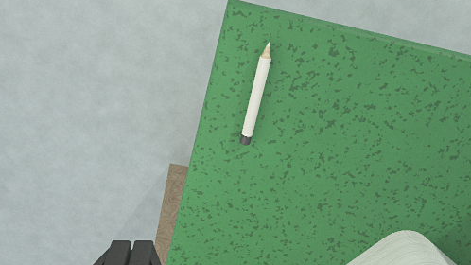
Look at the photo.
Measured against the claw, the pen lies right.
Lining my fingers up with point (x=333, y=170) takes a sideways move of 5.6 in to the right.
